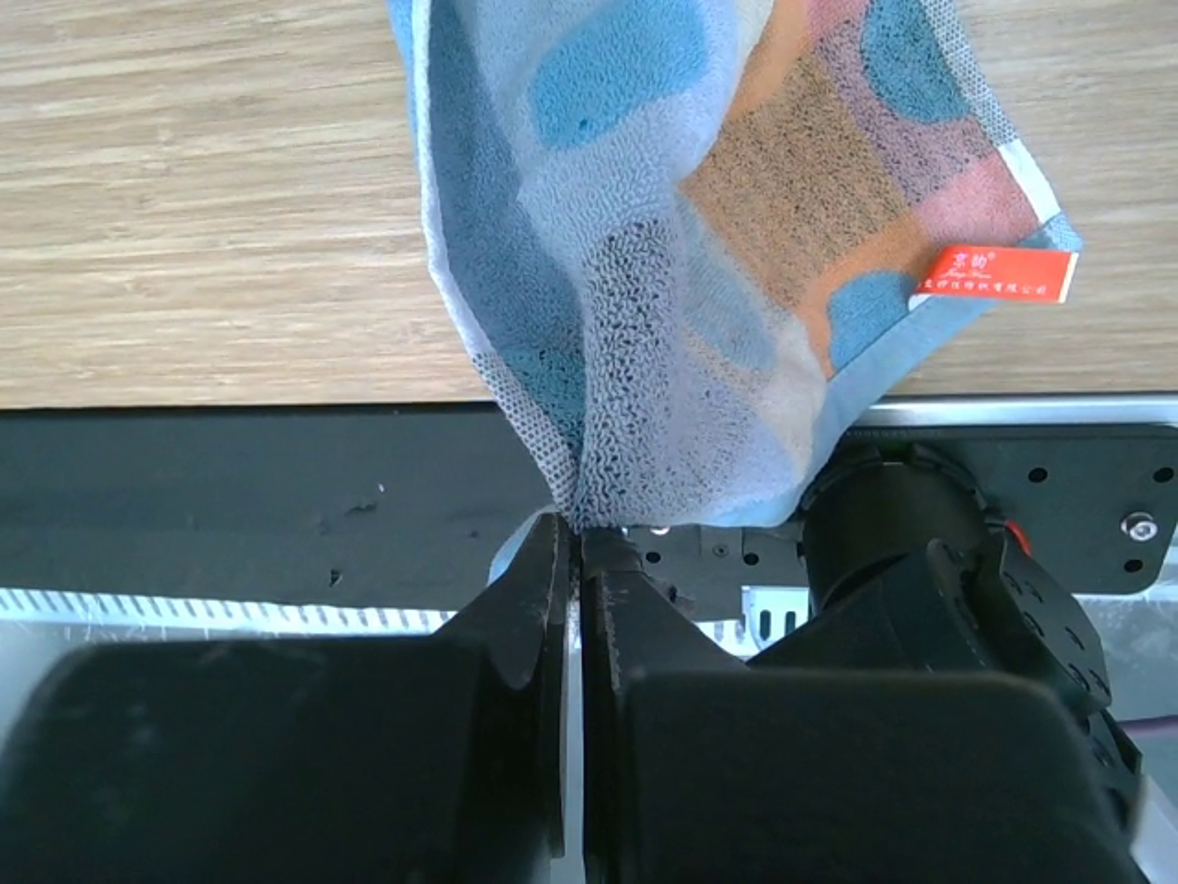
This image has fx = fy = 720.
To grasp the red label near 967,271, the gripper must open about 0.015 meters.
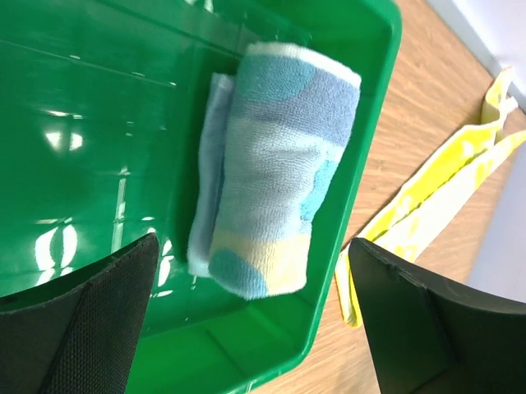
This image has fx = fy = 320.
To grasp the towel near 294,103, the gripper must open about 0.063 meters.
